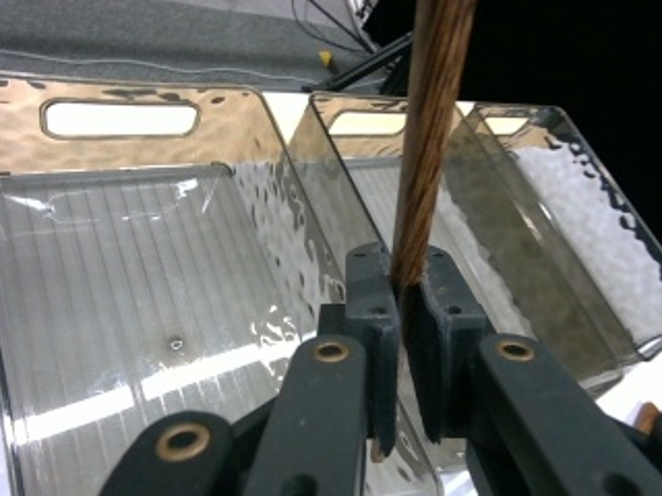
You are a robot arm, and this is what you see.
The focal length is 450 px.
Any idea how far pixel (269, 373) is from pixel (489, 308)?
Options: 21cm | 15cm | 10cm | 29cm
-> 21cm
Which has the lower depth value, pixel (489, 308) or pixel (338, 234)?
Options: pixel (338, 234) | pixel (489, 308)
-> pixel (338, 234)
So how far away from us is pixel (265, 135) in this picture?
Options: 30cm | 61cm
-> 30cm
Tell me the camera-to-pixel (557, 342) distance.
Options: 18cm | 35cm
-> 35cm
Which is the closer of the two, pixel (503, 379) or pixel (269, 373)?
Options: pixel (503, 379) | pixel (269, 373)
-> pixel (503, 379)
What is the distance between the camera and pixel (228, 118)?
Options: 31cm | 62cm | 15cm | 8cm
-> 31cm
